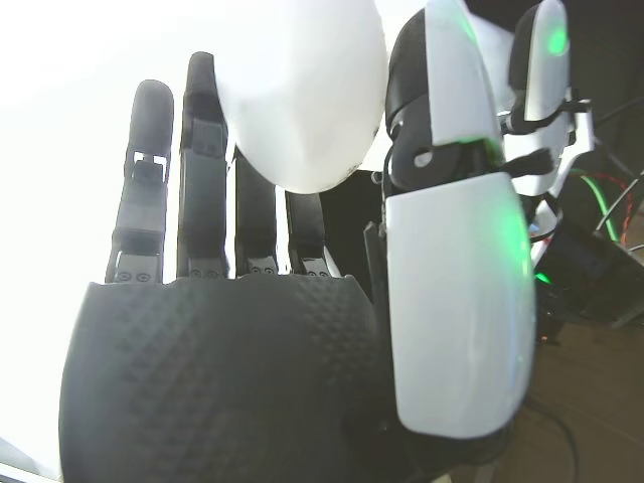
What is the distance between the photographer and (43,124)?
10.90 inches

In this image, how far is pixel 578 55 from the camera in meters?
0.533

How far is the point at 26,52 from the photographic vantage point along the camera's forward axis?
0.250 m
